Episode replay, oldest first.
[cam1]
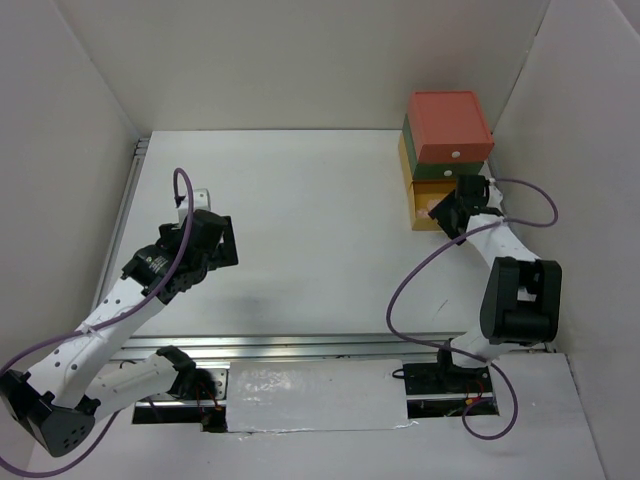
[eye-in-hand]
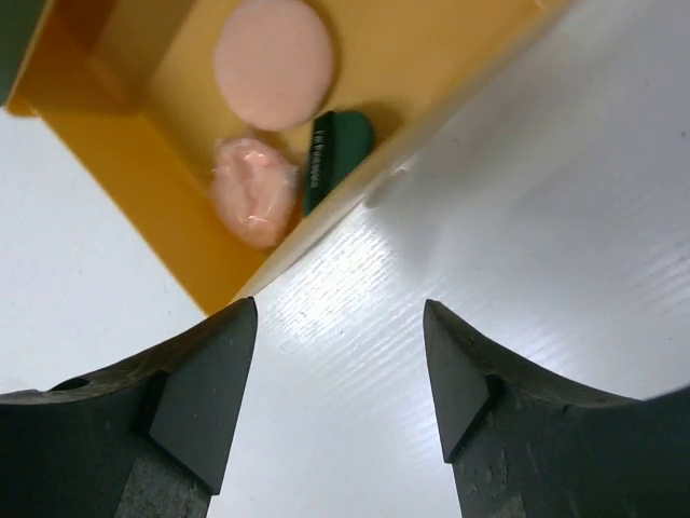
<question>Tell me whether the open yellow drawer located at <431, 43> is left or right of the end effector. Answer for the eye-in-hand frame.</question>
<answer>right</answer>
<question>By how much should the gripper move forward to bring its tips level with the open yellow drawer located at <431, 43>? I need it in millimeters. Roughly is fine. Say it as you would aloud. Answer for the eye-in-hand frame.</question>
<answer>one hundred four millimetres</answer>
